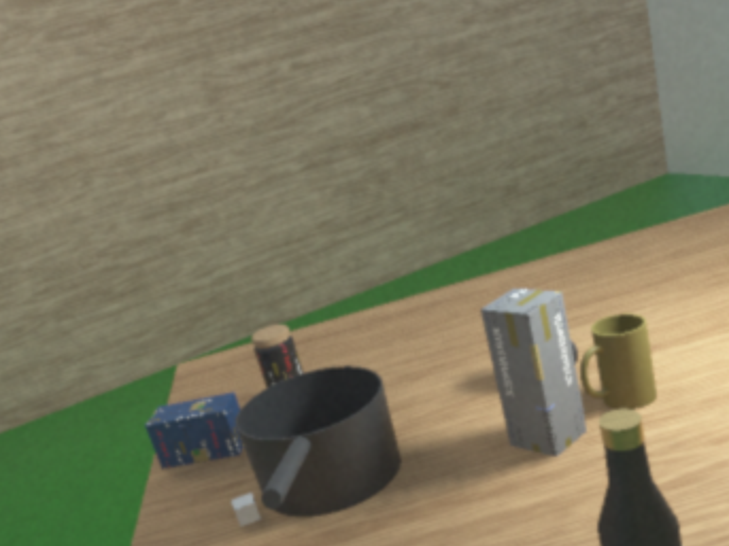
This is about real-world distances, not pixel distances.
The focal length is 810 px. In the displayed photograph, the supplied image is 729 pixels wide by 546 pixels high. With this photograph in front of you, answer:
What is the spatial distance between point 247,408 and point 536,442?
1.263 feet

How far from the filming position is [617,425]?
0.58 metres

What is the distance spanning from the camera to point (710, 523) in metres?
0.80

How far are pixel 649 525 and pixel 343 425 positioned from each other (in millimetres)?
445

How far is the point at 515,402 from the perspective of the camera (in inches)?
39.38

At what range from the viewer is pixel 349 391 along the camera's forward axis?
1.14m

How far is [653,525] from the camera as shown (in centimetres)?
58.6

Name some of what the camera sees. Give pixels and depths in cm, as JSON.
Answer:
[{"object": "mug", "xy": [621, 362], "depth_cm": 103.0}, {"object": "box", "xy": [534, 370], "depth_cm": 95.7}, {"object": "pot", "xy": [334, 453], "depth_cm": 96.7}]

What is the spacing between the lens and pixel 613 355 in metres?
1.03

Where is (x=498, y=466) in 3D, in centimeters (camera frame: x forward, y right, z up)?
(99.8, 16.7, -24.3)

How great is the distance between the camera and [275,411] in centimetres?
113.3

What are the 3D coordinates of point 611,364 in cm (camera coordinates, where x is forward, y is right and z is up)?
(103.8, 31.4, -11.9)

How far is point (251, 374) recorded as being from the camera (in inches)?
59.65
